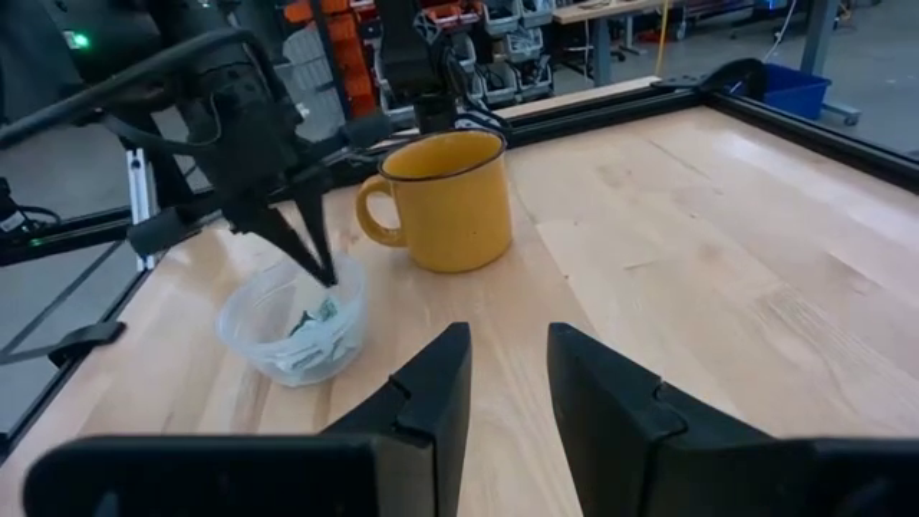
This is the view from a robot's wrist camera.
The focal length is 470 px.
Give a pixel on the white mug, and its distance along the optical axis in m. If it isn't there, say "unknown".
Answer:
unknown
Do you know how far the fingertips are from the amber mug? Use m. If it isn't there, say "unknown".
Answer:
0.263 m
